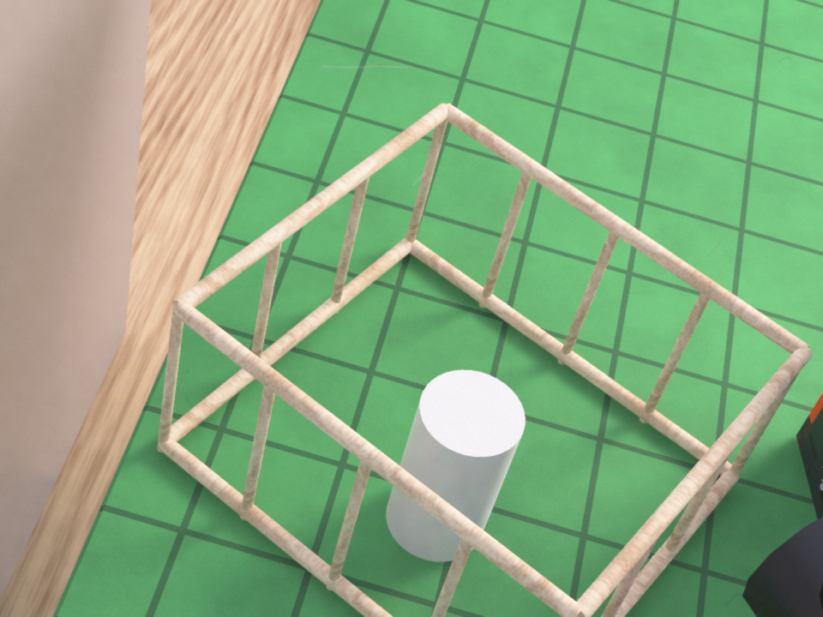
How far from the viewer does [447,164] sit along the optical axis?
2.651ft

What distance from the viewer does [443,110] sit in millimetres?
690

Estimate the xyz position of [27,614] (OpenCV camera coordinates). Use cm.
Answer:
(-35.7, 28.5, 146.7)

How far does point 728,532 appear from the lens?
0.69m

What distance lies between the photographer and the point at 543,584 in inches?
21.28

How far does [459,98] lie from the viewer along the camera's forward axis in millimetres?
844

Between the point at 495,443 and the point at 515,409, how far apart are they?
19 mm

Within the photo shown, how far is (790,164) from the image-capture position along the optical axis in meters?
0.86

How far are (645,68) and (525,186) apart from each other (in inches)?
9.17

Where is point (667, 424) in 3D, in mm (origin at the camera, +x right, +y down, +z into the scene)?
(115, 52, 712)

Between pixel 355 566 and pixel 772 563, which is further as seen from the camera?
pixel 355 566

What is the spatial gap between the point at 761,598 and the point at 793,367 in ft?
0.51

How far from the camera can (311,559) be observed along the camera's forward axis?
0.63 meters

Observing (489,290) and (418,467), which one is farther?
(489,290)

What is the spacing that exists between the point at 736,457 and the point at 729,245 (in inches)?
5.90

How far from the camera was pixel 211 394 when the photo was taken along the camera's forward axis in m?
0.68

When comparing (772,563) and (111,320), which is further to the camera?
(111,320)
